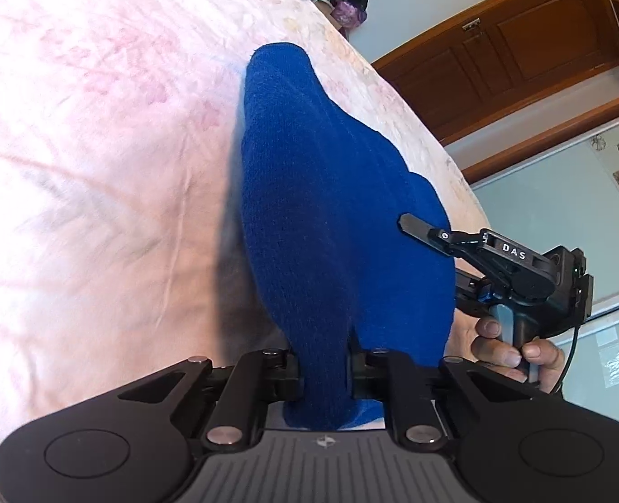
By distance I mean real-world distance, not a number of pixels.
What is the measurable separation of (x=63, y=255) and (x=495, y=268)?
0.280 metres

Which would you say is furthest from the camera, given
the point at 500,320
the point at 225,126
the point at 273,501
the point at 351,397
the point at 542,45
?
the point at 542,45

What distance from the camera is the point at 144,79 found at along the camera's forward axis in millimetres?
151

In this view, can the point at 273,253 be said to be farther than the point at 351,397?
Yes

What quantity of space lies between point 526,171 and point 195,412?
158.8 cm

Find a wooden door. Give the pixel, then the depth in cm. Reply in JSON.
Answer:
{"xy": [510, 44], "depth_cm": 167.0}

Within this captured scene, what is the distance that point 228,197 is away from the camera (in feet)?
0.573

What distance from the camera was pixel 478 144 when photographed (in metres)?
2.286

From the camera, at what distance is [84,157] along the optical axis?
11.5cm

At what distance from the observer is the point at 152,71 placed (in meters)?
0.157

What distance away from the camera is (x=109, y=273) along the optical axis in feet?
0.366

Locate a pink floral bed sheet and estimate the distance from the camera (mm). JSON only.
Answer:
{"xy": [80, 179], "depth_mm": 112}

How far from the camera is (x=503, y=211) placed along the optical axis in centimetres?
128.3

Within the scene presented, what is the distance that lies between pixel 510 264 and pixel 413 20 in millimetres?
2182

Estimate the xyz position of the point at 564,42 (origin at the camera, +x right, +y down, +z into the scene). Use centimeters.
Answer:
(175.6, -147.7, 151.7)

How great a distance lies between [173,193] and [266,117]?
61mm

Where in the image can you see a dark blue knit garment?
(329, 224)

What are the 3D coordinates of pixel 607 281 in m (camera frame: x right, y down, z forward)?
(1.014, 0.101, 0.821)

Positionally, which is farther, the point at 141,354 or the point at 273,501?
the point at 141,354

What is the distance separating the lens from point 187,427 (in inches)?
2.65
